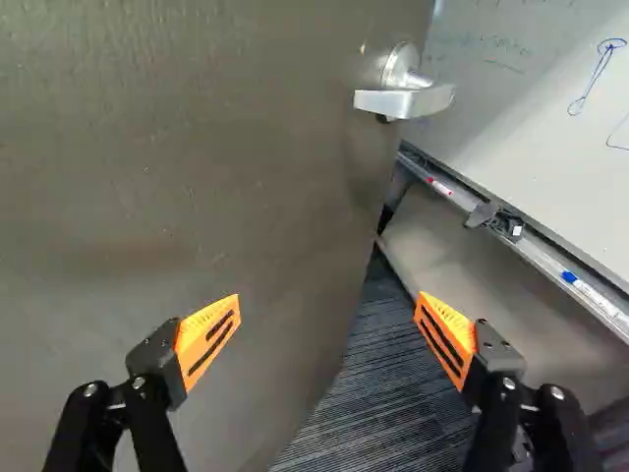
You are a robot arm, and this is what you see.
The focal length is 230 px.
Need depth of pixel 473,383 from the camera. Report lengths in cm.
11.5
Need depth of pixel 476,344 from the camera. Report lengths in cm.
12.1
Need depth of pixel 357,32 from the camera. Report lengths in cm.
20.2
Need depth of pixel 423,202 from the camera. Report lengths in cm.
125.5
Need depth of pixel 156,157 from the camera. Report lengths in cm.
12.6
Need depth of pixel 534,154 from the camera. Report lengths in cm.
59.0
